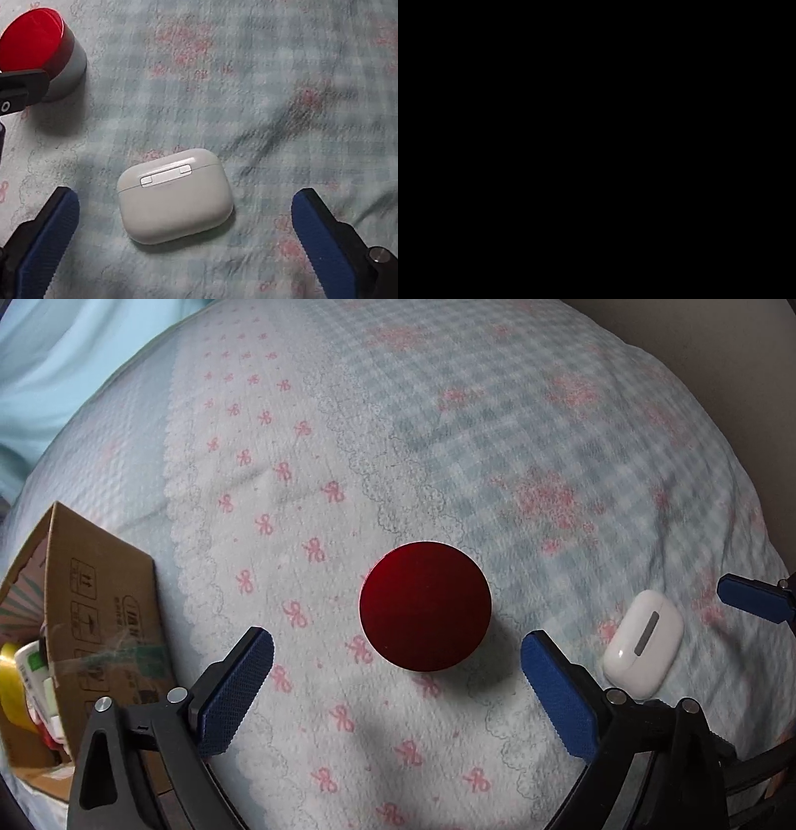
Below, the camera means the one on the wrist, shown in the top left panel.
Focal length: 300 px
> Could you check which is nearer to the camera, the bed at <281, 21> or the red-lidded grey jar at <46, 55>? Tell me briefly.
The red-lidded grey jar is nearer.
> Planning a pinch grasp: is the closed white earbud case at <176, 196> narrower than the 3 centimeters finger gap?
no
> Camera distance of the closed white earbud case at <176, 196>? Tell me briefly.
Its depth is about 14.3 centimeters.
